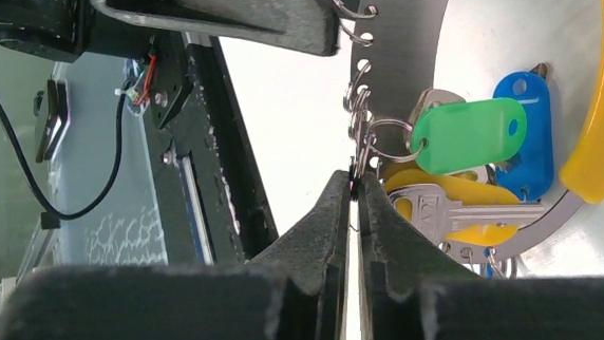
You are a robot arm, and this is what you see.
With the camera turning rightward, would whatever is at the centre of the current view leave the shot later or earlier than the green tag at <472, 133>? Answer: earlier
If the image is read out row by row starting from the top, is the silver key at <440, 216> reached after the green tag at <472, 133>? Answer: yes
